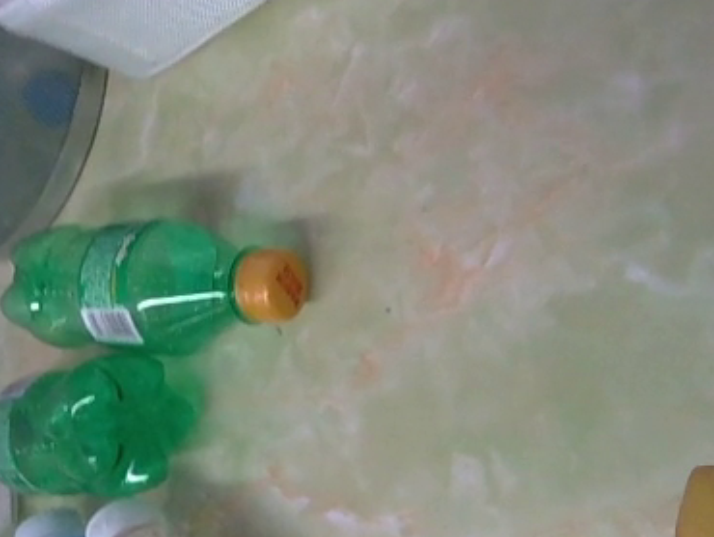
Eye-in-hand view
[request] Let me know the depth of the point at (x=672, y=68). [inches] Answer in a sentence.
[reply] Along the camera's viewing axis, the point at (x=672, y=68) is 10 in out.
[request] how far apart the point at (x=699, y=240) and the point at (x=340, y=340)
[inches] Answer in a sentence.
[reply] The direct distance between the point at (x=699, y=240) and the point at (x=340, y=340) works out to 5 in.
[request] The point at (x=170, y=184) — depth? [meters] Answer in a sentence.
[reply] The range from the camera to the point at (x=170, y=184) is 0.39 m.
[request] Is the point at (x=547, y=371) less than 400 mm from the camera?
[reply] yes
